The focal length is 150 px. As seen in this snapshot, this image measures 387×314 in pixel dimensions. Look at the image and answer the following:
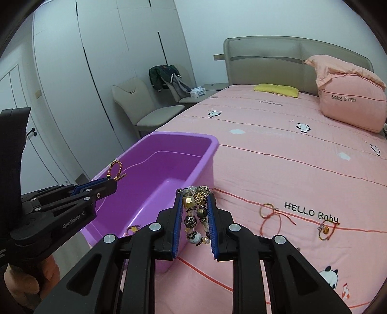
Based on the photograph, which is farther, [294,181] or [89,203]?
[294,181]

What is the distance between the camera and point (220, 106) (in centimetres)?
108.1

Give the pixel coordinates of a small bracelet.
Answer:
(133,228)

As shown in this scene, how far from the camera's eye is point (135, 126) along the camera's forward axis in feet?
4.439

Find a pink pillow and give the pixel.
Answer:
(348,101)

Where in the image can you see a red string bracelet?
[270, 212]

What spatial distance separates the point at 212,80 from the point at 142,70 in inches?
41.87

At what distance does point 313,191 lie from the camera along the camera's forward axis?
0.362 metres

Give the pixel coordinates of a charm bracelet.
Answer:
(326, 229)

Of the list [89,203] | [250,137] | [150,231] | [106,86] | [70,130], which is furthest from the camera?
[106,86]

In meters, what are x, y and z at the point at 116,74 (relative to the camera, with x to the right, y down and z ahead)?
(-0.811, -0.947, 1.177)

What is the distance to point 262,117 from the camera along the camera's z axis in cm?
82.0

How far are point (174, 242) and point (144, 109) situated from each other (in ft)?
5.077

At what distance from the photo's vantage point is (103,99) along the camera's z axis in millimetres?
1175

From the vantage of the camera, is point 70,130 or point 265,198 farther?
point 70,130

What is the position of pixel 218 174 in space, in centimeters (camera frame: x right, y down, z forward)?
(8.4, 3.5, 52.5)

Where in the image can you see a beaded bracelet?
(197, 210)

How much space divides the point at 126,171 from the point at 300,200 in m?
0.531

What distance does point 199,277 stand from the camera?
264 mm

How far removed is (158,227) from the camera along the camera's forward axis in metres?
0.076

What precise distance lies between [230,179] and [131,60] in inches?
64.79

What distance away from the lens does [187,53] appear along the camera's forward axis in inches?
71.99
